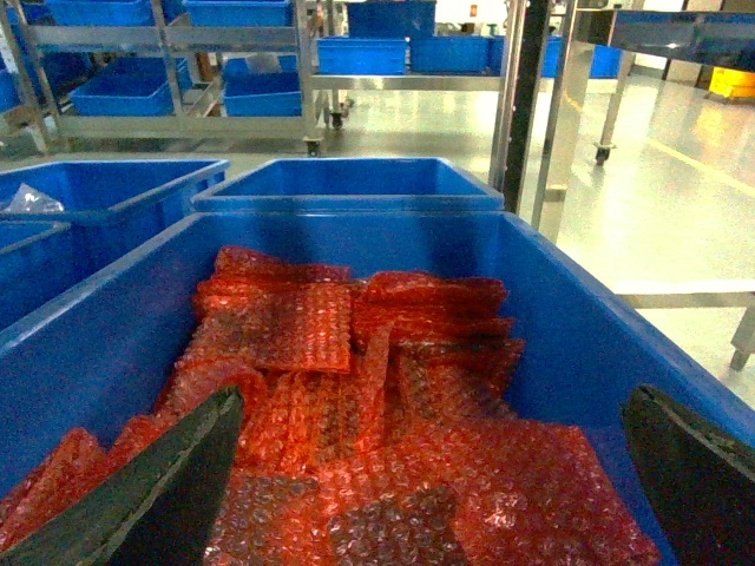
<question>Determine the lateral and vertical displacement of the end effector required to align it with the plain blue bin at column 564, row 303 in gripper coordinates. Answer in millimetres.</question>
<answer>It's 116 millimetres to the right and 107 millimetres down.</answer>
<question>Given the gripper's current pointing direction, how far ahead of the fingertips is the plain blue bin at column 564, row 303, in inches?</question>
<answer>8.5 inches forward.</answer>
